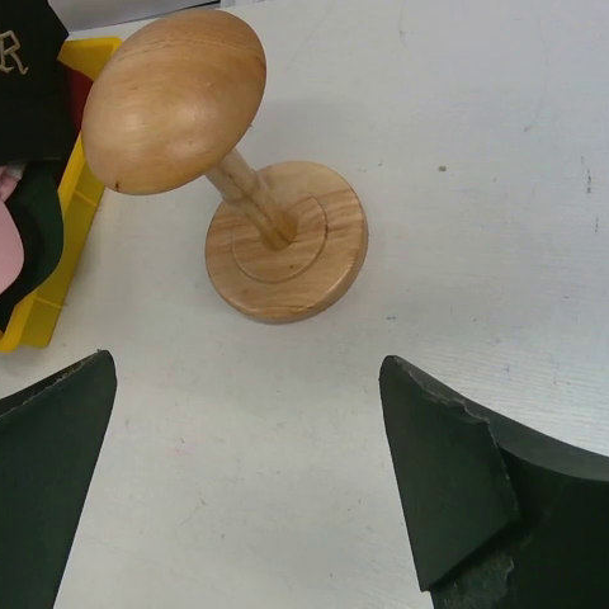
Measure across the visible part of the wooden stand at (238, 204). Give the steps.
True span ≈ 24.7 cm
Edges: (132, 36), (309, 316)
Span in the image = √((309 - 132)² + (316 - 36)²) = 331 px
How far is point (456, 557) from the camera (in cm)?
9.3
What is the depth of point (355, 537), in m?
0.379
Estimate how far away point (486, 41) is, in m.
0.450
